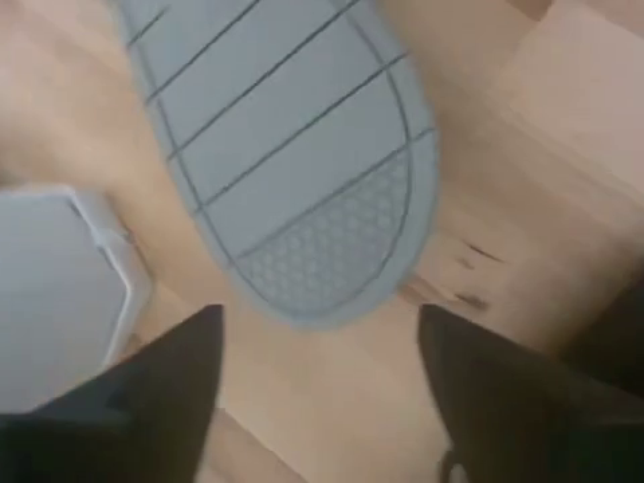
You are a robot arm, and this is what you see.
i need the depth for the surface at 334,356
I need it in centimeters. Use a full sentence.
Measured from the camera, the surface at 334,356 is 23.7 cm away.
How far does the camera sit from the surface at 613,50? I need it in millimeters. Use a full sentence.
The distance from the camera to the surface at 613,50 is 177 mm.
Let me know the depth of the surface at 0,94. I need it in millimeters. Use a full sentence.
Measured from the camera, the surface at 0,94 is 262 mm away.
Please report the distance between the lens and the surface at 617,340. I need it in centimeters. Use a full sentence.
The surface at 617,340 has a depth from the camera of 18.7 cm.
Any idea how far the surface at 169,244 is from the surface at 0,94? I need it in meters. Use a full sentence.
The vector from the surface at 169,244 to the surface at 0,94 has a length of 0.152 m.
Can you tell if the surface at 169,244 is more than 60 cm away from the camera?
no
